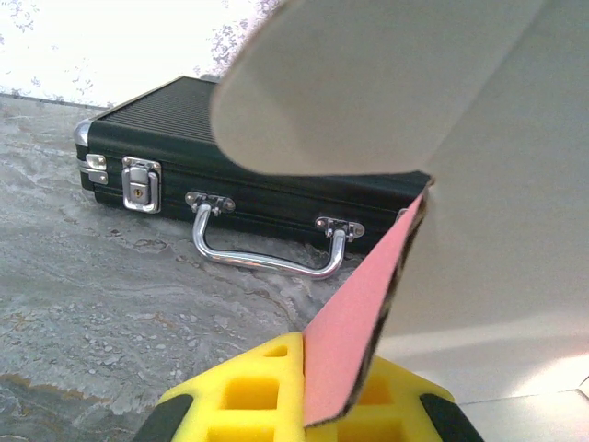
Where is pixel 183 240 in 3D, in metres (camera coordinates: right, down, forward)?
(-0.084, 0.014, 0.262)

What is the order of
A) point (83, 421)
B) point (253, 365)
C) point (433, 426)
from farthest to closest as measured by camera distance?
point (83, 421) > point (253, 365) > point (433, 426)

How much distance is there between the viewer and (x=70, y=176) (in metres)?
0.311

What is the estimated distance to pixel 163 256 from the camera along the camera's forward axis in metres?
0.244

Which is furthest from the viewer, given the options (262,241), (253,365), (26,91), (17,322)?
(26,91)

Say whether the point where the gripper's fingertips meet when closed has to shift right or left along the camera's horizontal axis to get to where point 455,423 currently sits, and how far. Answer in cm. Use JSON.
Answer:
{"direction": "right", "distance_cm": 2.3}

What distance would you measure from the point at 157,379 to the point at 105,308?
57mm

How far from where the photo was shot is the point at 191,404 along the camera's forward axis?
61 mm

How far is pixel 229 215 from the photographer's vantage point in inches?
10.49

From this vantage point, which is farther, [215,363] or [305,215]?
[305,215]

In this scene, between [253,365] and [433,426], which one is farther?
[253,365]

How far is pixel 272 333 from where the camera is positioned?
0.671 feet

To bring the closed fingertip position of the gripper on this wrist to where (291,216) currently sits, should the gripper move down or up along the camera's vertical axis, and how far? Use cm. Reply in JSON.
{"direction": "up", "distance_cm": 3.8}

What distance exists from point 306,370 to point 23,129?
43.7 centimetres

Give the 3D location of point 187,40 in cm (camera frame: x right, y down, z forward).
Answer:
(-14.4, -23.3, 46.1)

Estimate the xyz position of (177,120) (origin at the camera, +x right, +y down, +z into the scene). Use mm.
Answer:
(-97, -80, 285)

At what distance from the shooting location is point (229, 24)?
458mm

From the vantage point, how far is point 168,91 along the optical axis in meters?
0.350

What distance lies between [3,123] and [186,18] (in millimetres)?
239

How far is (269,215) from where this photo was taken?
0.264 metres

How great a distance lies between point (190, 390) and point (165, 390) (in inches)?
4.65

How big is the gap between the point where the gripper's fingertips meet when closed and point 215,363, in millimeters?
105

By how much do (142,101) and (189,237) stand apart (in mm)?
133

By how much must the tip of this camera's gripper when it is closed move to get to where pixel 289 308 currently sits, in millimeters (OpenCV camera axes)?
(-7, 19, 131)

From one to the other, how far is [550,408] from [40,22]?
0.610 m

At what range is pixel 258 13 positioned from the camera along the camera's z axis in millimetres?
455

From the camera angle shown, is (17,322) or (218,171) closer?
(17,322)
